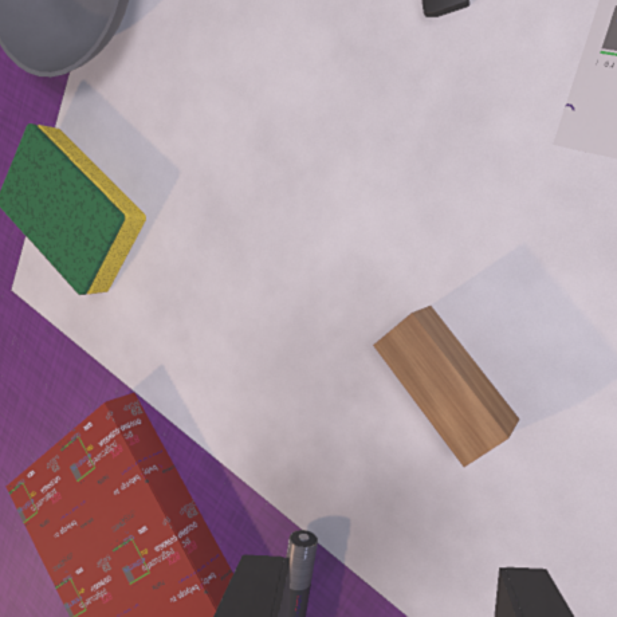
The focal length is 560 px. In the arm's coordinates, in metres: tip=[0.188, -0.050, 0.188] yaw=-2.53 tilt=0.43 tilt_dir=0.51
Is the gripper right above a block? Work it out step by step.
Block: at (447, 385)
Where the gripper would land: (526, 389)
Offset right in the picture ≈ -0.034 m
Offset up in the picture ≈ 0.004 m
Picture right, in the arm's axes = (cos(yaw), sin(yaw)) = (cos(-2.53), sin(-2.53)) = (-0.819, -0.574)
Picture up, in the arm's axes = (-sin(yaw), cos(yaw)) = (0.574, -0.819)
Move = offset right * picture right + offset up * picture up = -0.034 * (-0.819, -0.574) + 0.004 * (0.574, -0.819) = (0.030, 0.016) m
New position = tip + move = (0.188, -0.050) + (0.030, 0.016) = (0.218, -0.034) m
Distance to move = sqrt(0.030^2 + 0.016^2) = 0.034 m
Lined up (within 0.02 m)? 0.034 >= 0.02, so no
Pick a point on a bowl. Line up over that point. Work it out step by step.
Bowl: at (55, 16)
Where the gripper would land: (526, 389)
Offset right in the picture ≈ -0.349 m
Offset up in the picture ≈ 0.219 m
Picture right, in the arm's axes = (cos(yaw), sin(yaw)) = (cos(-2.53), sin(-2.53)) = (-0.819, -0.574)
Picture up, in the arm's axes = (-sin(yaw), cos(yaw)) = (0.574, -0.819)
Move = offset right * picture right + offset up * picture up = -0.349 * (-0.819, -0.574) + 0.219 * (0.574, -0.819) = (0.412, 0.021) m
New position = tip + move = (0.188, -0.050) + (0.412, 0.021) = (0.600, -0.029) m
Distance to move = sqrt(0.412^2 + 0.021^2) = 0.413 m
Lined up already (within 0.02 m)? 0.413 >= 0.02, so no
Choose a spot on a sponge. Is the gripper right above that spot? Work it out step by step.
Sponge: at (70, 209)
Where the gripper would land: (526, 389)
Offset right in the picture ≈ -0.311 m
Offset up in the picture ≈ 0.081 m
Picture right, in the arm's axes = (cos(yaw), sin(yaw)) = (cos(-2.53), sin(-2.53)) = (-0.819, -0.574)
Picture up, in the arm's axes = (-sin(yaw), cos(yaw)) = (0.574, -0.819)
Move = offset right * picture right + offset up * picture up = -0.311 * (-0.819, -0.574) + 0.081 * (0.574, -0.819) = (0.301, 0.112) m
New position = tip + move = (0.188, -0.050) + (0.301, 0.112) = (0.489, 0.062) m
Distance to move = sqrt(0.301^2 + 0.112^2) = 0.321 m
Lined up (within 0.02 m)? 0.321 >= 0.02, so no
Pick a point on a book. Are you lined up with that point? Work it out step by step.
Book: at (120, 522)
Where the gripper would land: (526, 389)
Offset right in the picture ≈ -0.268 m
Offset up in the picture ≈ -0.138 m
Picture right, in the arm's axes = (cos(yaw), sin(yaw)) = (cos(-2.53), sin(-2.53)) = (-0.819, -0.574)
Picture up, in the arm's axes = (-sin(yaw), cos(yaw)) = (0.574, -0.819)
Move = offset right * picture right + offset up * picture up = -0.268 * (-0.819, -0.574) + (-0.138) * (0.574, -0.819) = (0.140, 0.267) m
New position = tip + move = (0.188, -0.050) + (0.140, 0.267) = (0.328, 0.217) m
Distance to move = sqrt(0.140^2 + 0.267^2) = 0.301 m
Lined up (within 0.02 m)? 0.301 >= 0.02, so no
